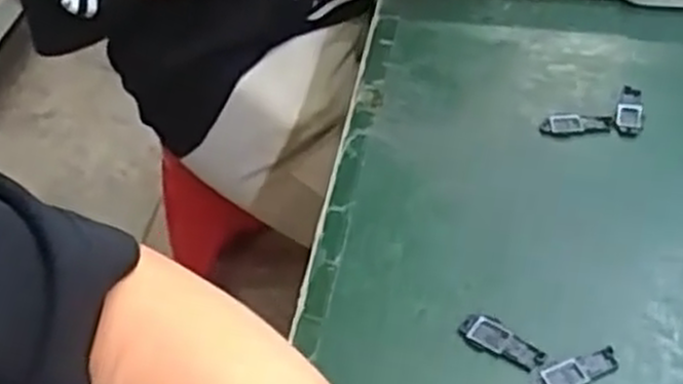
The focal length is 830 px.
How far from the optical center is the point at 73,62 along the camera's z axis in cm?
161.0

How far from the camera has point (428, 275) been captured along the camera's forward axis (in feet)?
1.292

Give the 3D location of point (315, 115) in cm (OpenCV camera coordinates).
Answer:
(-2.0, -6.7, 74.4)

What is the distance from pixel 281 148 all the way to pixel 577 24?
12.11 inches

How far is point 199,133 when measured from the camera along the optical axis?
0.795 meters

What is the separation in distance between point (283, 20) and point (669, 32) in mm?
351

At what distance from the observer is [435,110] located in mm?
478

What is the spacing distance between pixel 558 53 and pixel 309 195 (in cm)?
32.1

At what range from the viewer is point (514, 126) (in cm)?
46.2

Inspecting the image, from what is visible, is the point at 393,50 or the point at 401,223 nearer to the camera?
the point at 401,223

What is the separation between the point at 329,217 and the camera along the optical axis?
1.397 feet

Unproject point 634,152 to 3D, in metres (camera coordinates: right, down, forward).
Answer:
(0.160, -0.022, 0.439)

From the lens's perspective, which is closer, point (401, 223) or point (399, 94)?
point (401, 223)

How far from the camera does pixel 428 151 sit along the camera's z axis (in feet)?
1.503

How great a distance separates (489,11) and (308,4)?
248 mm

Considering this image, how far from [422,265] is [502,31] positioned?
0.190m

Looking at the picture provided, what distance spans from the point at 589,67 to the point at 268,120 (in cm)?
32.8

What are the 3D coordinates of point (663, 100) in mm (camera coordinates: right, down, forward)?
(186, -53, 461)

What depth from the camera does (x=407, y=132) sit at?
46.7 centimetres

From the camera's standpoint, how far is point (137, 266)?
1.092 ft
